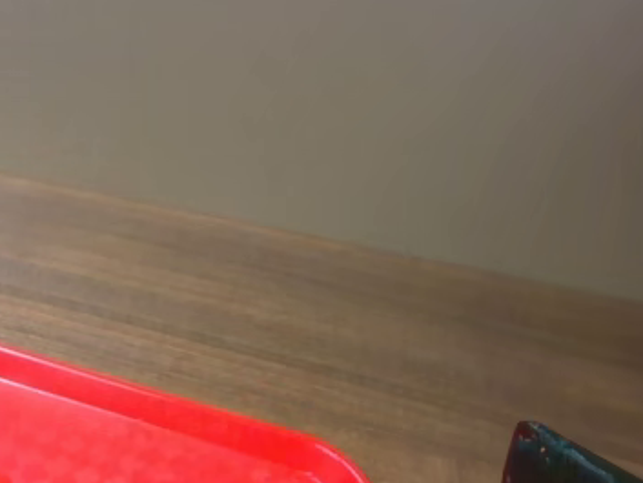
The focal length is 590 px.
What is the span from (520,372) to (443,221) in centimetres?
18.9

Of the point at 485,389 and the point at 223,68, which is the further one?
the point at 223,68

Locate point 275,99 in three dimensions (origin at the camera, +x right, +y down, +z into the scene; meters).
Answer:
(-0.046, -0.142, 0.588)

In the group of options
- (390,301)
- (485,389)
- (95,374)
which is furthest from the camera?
(390,301)

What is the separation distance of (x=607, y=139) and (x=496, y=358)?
0.236 m

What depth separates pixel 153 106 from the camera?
23.67 inches

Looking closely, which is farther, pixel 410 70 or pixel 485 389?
pixel 410 70

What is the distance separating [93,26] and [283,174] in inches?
9.74

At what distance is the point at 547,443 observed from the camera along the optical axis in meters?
0.092

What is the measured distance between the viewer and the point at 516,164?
597 mm

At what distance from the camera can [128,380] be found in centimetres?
37.9

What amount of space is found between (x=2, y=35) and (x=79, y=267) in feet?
0.944

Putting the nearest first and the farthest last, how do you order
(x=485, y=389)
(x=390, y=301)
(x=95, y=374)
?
1. (x=95, y=374)
2. (x=485, y=389)
3. (x=390, y=301)

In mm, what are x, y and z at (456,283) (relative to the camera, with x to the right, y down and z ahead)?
(128, 41, 607)

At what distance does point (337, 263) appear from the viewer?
0.597 meters

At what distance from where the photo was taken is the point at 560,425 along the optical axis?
0.435 m

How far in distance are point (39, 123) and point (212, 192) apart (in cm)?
21.1

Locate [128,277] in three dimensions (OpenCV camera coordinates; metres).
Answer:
(-0.167, 0.032, 0.495)

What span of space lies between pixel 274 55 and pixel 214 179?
0.145 m

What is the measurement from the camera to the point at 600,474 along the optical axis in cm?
8.1

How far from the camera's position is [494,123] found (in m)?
0.582

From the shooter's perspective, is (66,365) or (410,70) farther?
(410,70)

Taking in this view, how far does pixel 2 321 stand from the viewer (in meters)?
0.406
